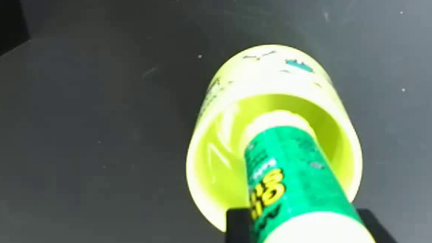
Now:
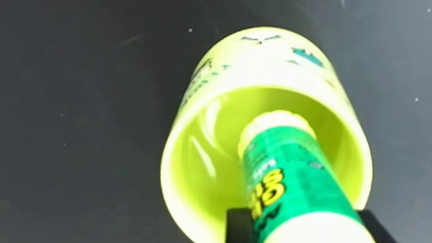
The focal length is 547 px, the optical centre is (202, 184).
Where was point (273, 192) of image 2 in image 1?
moved
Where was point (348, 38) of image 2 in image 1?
[336, 46]
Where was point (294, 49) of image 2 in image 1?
[287, 61]
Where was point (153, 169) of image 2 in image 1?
[179, 174]
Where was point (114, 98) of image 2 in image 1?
[142, 121]
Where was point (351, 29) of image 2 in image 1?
[337, 38]
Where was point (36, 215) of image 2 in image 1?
[86, 232]
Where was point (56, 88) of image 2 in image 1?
[92, 119]
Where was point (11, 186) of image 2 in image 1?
[62, 209]
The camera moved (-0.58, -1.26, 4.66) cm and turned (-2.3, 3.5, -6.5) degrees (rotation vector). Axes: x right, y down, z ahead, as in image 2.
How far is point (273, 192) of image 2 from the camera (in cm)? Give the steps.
Match in image 1: it moved, so can't triangulate
Depth by eye ≈ 16.1 cm
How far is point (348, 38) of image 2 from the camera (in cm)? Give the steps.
Match in image 1: (336, 46)
Lens distortion: small
Corrected for the turn = (336, 46) rotated by (2.3, -3.5, 6.5) degrees = (318, 39)
Shift in x = 318 − 348 = -30 px
Pixels from centre = 318 − 202 = 116 px
Depth = (focal length × move right − pixels from centre × move ahead) ÷ shift = (547 × (-0.58) − 116 × 4.66) ÷ (-30) = (-317.26 − 540.56) ÷ (-30) = -857.82 ÷ (-30) = 28.6 cm
